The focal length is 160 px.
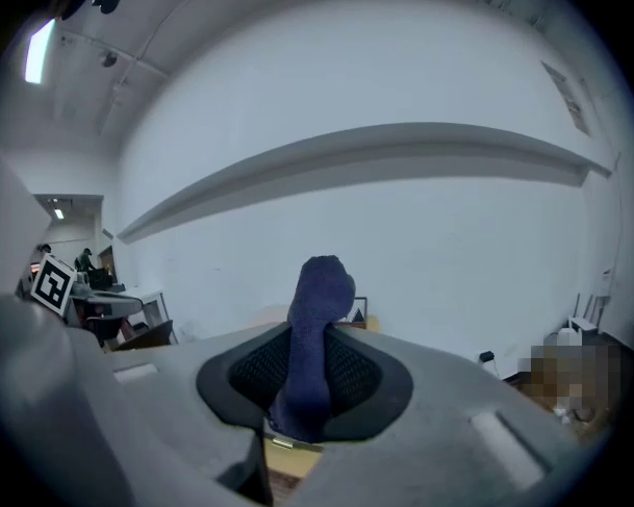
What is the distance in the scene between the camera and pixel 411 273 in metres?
0.613

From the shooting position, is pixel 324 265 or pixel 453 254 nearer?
pixel 324 265

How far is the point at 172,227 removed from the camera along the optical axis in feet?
3.191

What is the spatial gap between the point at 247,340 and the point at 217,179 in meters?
0.887

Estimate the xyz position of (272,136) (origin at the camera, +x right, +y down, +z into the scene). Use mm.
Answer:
(-172, -457, 515)

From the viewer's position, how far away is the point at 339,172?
627mm

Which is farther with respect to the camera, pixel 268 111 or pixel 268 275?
pixel 268 275

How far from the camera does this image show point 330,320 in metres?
0.100

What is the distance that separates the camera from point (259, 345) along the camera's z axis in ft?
0.229

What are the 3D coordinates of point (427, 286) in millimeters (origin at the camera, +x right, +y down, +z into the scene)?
(476, 146, 602)

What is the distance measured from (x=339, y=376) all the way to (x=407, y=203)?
0.672 m

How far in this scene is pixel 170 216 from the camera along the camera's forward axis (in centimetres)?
96.4

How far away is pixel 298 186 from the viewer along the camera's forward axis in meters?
0.681

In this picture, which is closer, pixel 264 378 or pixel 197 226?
pixel 264 378

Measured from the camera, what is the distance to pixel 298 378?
0.296 ft

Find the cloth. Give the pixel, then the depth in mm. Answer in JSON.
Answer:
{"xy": [318, 296], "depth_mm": 103}

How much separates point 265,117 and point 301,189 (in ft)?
1.169

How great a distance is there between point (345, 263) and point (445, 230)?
17.73 inches
